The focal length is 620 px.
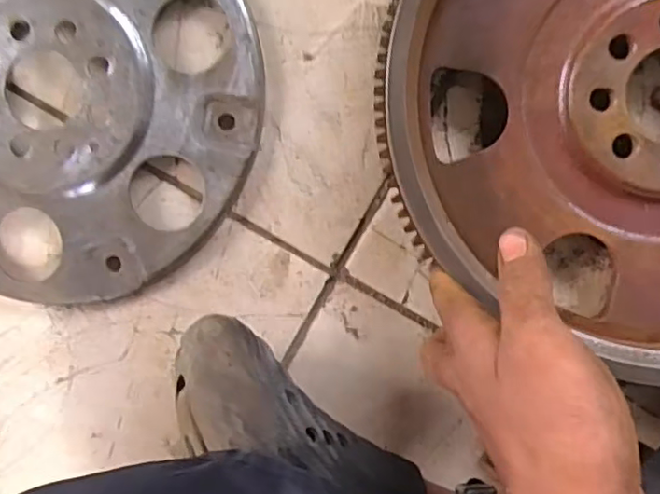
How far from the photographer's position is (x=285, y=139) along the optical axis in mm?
389

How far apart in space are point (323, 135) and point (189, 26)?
0.107m

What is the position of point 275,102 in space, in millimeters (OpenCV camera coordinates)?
(-34, -90, 385)

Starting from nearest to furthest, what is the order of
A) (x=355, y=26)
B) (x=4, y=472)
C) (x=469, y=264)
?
1. (x=469, y=264)
2. (x=355, y=26)
3. (x=4, y=472)

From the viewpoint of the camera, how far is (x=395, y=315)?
15.62 inches

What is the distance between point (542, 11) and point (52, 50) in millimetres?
294

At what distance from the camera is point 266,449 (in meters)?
0.311

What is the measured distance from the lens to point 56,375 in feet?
1.361

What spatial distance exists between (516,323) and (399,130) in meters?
0.139

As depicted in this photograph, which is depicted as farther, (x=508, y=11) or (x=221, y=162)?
(x=221, y=162)

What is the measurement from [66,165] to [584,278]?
32.7 centimetres

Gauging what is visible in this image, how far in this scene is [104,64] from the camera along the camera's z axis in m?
0.378

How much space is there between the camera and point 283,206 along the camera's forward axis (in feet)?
1.294

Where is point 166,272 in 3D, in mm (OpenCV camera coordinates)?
(-105, 16, 400)

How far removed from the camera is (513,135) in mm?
357

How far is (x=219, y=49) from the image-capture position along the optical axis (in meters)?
0.384

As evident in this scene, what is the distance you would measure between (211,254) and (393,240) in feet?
0.384

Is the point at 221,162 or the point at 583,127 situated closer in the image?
the point at 583,127

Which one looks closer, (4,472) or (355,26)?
(355,26)

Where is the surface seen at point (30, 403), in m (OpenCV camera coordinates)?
(-0.201, 0.105, 0.417)

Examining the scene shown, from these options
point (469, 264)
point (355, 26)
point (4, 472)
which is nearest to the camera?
point (469, 264)

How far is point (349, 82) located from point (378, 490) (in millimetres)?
241

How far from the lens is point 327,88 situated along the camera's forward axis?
38.7 centimetres
